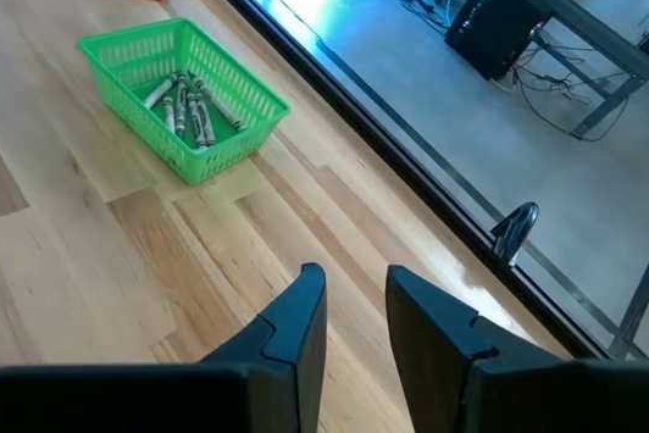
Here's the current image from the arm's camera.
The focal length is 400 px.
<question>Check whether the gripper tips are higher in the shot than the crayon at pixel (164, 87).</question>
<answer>No</answer>
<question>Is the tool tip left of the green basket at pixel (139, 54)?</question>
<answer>No</answer>
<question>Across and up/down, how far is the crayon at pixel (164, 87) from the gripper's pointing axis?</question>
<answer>Left: 17.0 centimeters, up: 3.6 centimeters</answer>
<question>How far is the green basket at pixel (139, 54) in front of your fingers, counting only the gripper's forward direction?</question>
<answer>29.9 centimeters</answer>
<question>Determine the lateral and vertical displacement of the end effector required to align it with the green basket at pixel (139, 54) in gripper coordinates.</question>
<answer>Left: 18.4 centimeters, up: 6.6 centimeters</answer>
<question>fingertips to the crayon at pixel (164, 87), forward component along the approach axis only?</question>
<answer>31.3 centimeters</answer>
